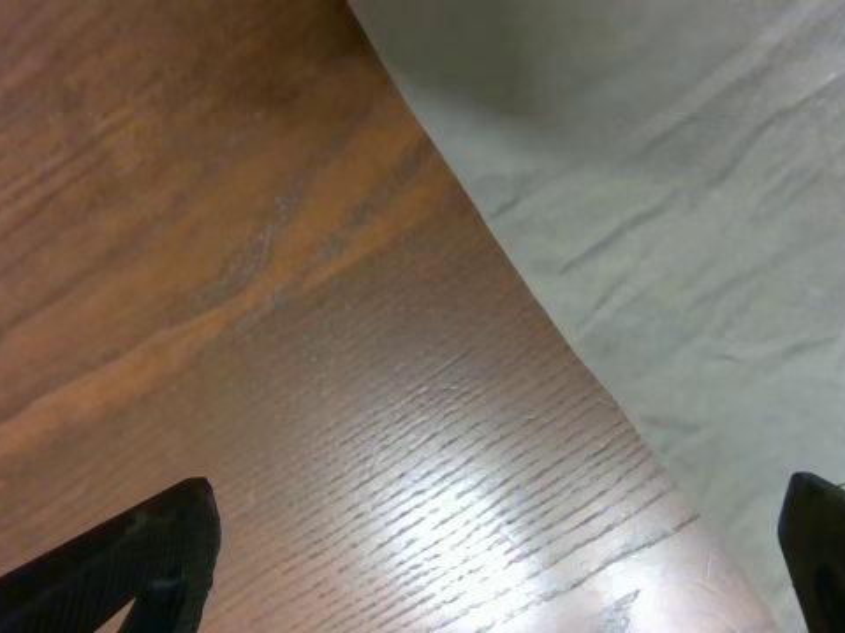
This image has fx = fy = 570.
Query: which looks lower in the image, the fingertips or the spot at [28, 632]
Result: The spot at [28, 632]
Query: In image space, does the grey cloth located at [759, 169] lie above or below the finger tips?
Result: Above
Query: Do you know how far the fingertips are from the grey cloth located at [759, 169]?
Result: Around 15.6cm
